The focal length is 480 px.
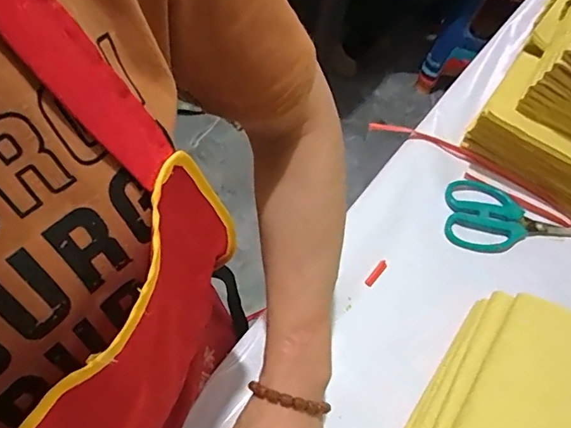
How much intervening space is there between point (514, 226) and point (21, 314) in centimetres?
50.0

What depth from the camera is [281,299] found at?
1.112ft

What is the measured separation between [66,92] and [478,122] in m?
0.48

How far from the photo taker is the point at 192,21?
231 mm

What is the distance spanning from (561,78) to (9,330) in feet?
1.68

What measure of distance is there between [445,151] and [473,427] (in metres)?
0.34

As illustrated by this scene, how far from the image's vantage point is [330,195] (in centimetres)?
32.7

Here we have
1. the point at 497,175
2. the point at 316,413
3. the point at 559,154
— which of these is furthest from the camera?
the point at 497,175

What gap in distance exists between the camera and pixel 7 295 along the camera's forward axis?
0.515 feet

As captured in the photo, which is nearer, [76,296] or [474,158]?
[76,296]

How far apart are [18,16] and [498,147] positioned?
0.52 metres

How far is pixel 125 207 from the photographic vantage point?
18.4cm

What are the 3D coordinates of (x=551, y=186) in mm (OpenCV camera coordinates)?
(294, -28, 554)

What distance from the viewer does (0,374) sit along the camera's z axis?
0.16 m

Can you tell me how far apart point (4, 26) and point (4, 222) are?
0.06 metres

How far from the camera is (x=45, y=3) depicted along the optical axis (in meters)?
0.15

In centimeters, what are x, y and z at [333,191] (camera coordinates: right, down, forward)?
(3.1, -1.4, 32.8)

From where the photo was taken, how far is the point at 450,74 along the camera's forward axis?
1902 millimetres

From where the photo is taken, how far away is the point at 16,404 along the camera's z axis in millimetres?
171

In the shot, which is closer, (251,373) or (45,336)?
(45,336)

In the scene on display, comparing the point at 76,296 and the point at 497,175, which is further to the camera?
the point at 497,175

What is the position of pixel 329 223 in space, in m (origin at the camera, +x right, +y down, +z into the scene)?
(0.030, 0.008, 0.331)

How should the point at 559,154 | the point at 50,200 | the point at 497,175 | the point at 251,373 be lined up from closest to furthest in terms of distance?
the point at 50,200 → the point at 251,373 → the point at 559,154 → the point at 497,175
